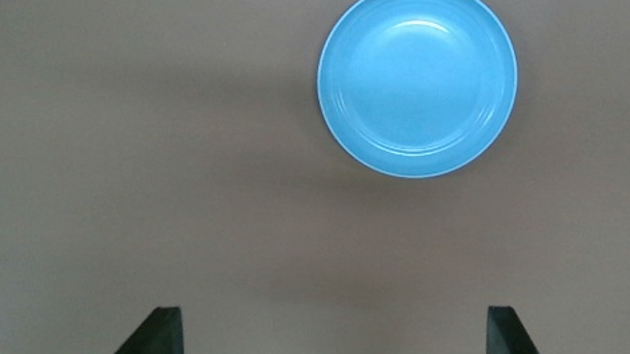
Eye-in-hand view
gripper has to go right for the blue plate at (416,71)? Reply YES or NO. YES.
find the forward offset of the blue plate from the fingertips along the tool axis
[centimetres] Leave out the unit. 37.1
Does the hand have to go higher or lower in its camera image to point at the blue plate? up
